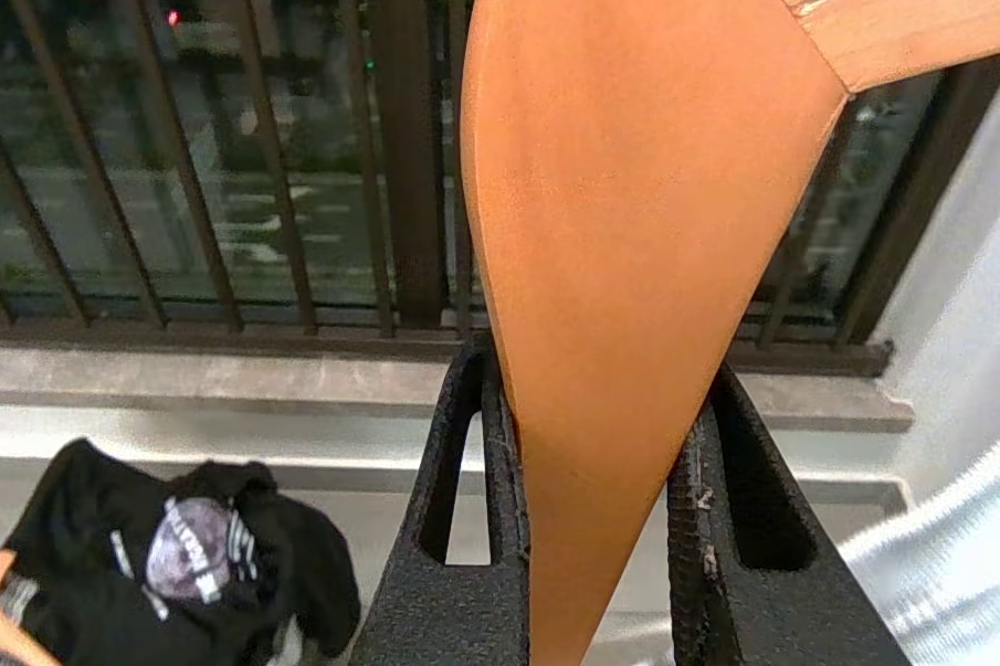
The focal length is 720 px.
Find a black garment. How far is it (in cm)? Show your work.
Position in the image: (178, 566)
Endpoints: (38, 594), (358, 600)
Size in pixels = sqrt((358 - 38)^2 + (600 - 594)^2) = 320 px
Physical size ≈ 37.2 cm
Depth = focal length * physical size / size in pixels = 720 * 37.2 / 320 = 83.7 cm
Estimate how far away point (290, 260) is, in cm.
108.0
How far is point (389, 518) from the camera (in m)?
1.302
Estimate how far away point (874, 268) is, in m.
1.103
